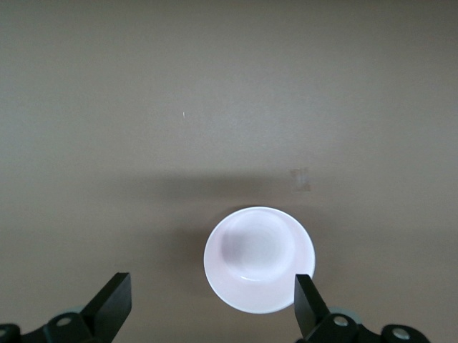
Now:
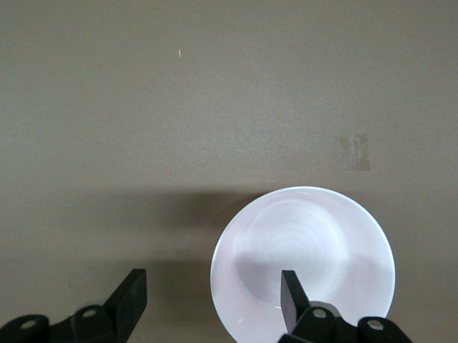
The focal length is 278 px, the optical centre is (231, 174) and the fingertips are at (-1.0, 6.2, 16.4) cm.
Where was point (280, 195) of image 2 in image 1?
[250, 209]
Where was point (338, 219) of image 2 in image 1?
[288, 225]
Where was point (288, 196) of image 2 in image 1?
[256, 210]
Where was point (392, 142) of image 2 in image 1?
[325, 173]
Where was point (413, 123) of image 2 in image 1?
[339, 161]
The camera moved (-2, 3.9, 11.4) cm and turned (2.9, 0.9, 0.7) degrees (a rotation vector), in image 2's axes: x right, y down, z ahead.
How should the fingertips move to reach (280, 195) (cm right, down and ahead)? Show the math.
Same point in image 1: (250, 209)
Lens distortion: small
Without the rotation = (250, 209) rotated by (-2.9, -0.9, -0.7) degrees = (246, 223)
Disparity in x = 246 - 280 = -34 px
Pixels from centre = 246 - 231 = 15 px
Depth = (focal length * move right - pixels from centre * move ahead) / disparity = (278 * (-2) - 15 * 11.4) / (-34) = (-556 - 171) / (-34) = -727 / (-34) = 21.4 cm
Right of the camera = (x - centre x) * depth / focal length = (280 - 231) * 21.4 / 278 = 3.8 cm
Down from the camera = (y - centre y) * depth / focal length = (195 - 174) * 21.4 / 278 = 1.6 cm
From the fingertips = (right, down, depth) - fingertips = (3.8, 1.6, 21.4) - (-1.0, 6.2, 16.4) = (4.8, -4.6, 5.0) cm
Between the fingers? no
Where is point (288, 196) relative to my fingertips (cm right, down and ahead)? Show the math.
Same point in image 1: (256, 210)
Lens distortion: small
Without the rotation = (256, 210) rotated by (-2.9, -0.9, -0.7) degrees = (252, 224)
Disparity in x = 252 - 288 = -36 px
Pixels from centre = 252 - 231 = 21 px
Depth = (focal length * move right - pixels from centre * move ahead) / disparity = (278 * (-2) - 21 * 11.4) / (-36) = (-556 - 239.4) / (-36) = -795.4 / (-36) = 22.1 cm
Right of the camera = (x - centre x) * depth / focal length = (288 - 231) * 22.1 / 278 = 4.5 cm
Down from the camera = (y - centre y) * depth / focal length = (196 - 174) * 22.1 / 278 = 1.7 cm
From the fingertips = (right, down, depth) - fingertips = (4.5, 1.7, 22.1) - (-1.0, 6.2, 16.4) = (5.5, -4.5, 5.7) cm
Between the fingers? no
